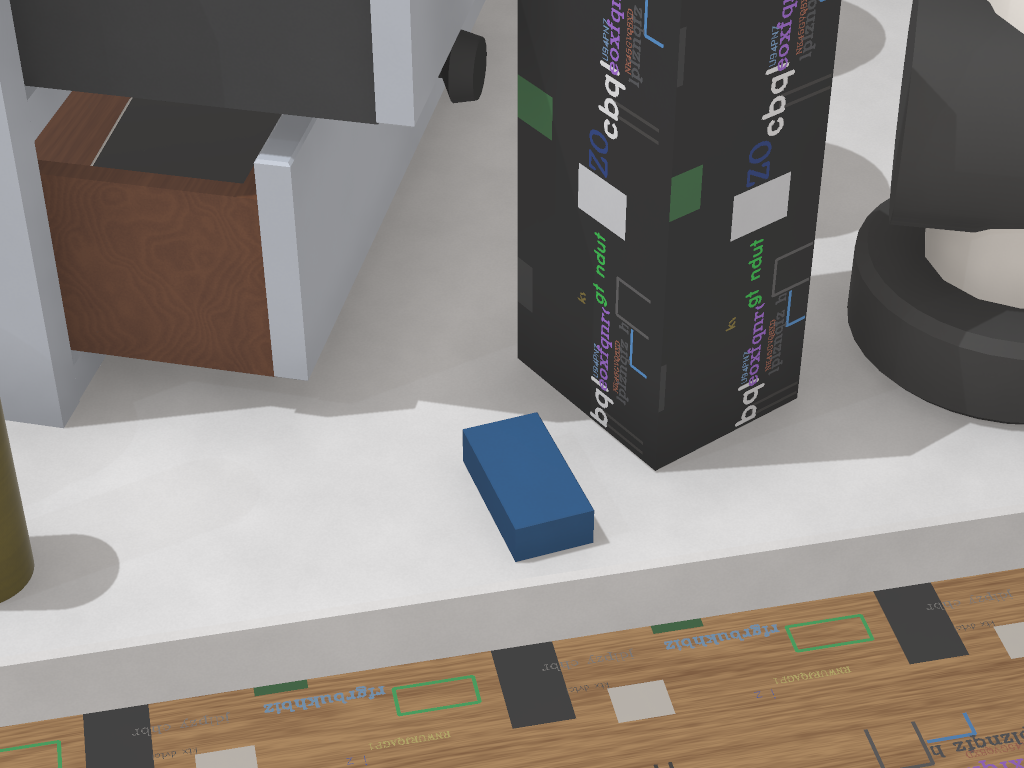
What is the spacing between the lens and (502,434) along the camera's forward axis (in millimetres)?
666

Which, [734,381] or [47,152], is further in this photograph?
[47,152]

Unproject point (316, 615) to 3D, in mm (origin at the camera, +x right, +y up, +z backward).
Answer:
(-60, -72, -623)

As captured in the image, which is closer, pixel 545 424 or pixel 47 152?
pixel 545 424

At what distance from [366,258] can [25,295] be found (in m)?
0.154

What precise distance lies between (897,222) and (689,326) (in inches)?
3.52

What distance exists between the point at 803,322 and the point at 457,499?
132 millimetres

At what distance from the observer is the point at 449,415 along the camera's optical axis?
2.287 feet

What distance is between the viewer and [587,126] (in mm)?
627

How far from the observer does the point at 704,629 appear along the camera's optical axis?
1493 mm

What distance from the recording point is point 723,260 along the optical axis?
63.7cm

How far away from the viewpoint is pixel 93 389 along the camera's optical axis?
709 millimetres

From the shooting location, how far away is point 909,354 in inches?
27.26

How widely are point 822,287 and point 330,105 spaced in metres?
0.226

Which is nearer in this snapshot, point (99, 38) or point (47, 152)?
point (99, 38)

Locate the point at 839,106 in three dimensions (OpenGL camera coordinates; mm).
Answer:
(139, 118, -858)

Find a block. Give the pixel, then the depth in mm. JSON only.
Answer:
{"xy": [527, 487], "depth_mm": 645}

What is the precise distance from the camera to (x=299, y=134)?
645mm
